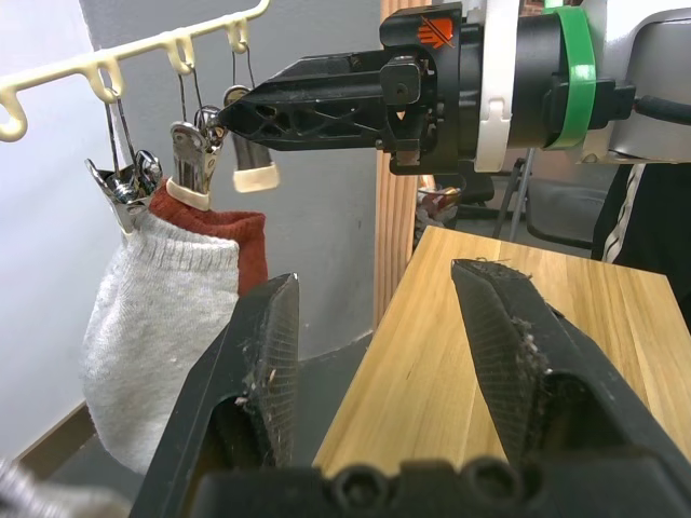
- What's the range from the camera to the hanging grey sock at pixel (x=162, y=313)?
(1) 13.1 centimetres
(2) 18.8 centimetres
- (2) 18.8 centimetres
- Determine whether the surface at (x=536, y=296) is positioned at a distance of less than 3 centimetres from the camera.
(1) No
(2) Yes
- (1) No
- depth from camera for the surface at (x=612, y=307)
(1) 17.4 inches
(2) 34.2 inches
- (1) 17.4 inches
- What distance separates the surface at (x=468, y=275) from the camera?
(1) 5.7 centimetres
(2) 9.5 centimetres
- (2) 9.5 centimetres
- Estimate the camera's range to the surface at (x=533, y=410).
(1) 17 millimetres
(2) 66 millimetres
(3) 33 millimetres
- (2) 66 millimetres
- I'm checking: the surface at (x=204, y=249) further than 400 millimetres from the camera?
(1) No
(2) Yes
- (1) No
